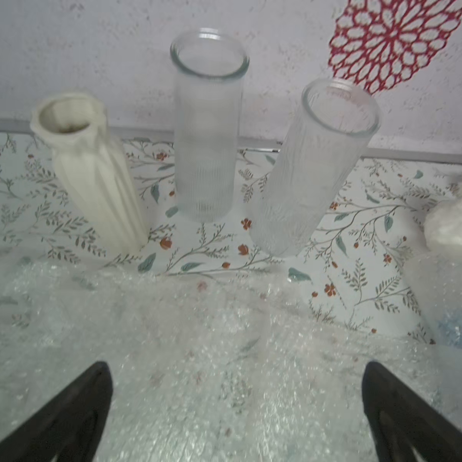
Measured at the fingertips, my distance to the cream ribbed vase at (92, 172) is one hundred eighty-three millimetres.
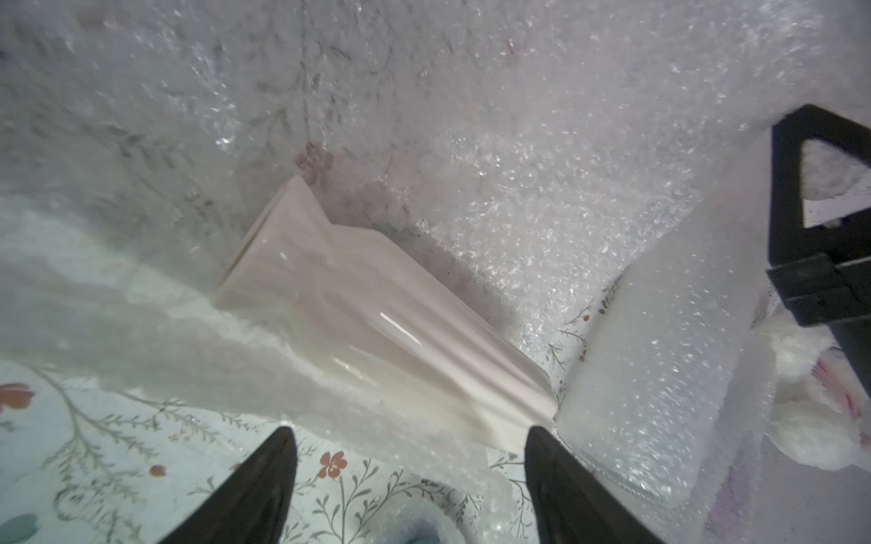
Measured at the fingertips, my distance to the bubble wrap at (541, 188) is one hundred sixty-five millimetres.
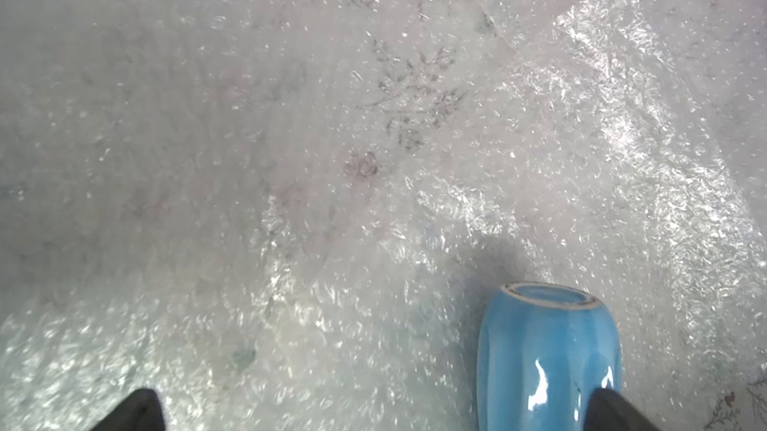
Measured at the fingertips, my distance to the flattened bubble wrap at (178, 60) is one hundred fifty-one millimetres.
